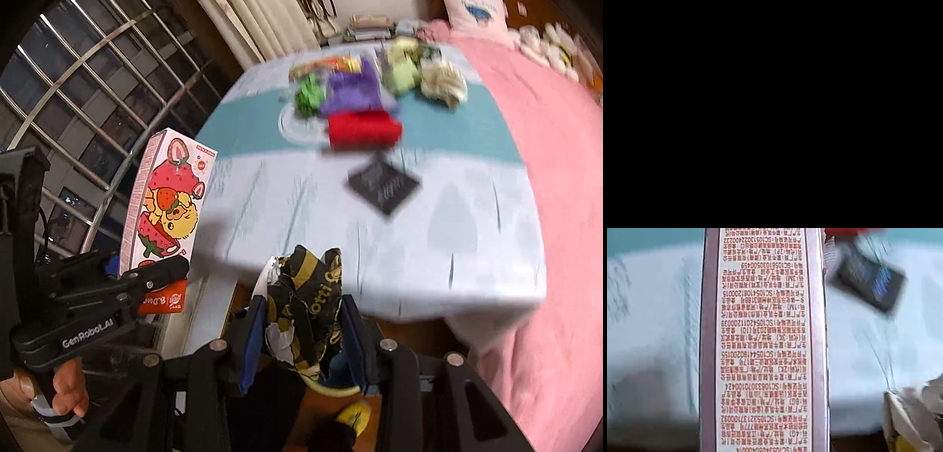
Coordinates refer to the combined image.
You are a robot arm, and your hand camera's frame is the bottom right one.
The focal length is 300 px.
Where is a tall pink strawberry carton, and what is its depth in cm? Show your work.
Position in the image: (765, 378)
Edges: (699, 388), (827, 387)
Size in the image = √((827 - 699)² + (388 - 387)²) = 128 px
True size ≈ 3.5 cm
Distance from the camera = focal length · true size / size in the image = 300 · 3.5 / 128 = 8.2 cm
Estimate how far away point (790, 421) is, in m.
0.079
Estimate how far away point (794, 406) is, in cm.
8.0
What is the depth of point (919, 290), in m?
0.295
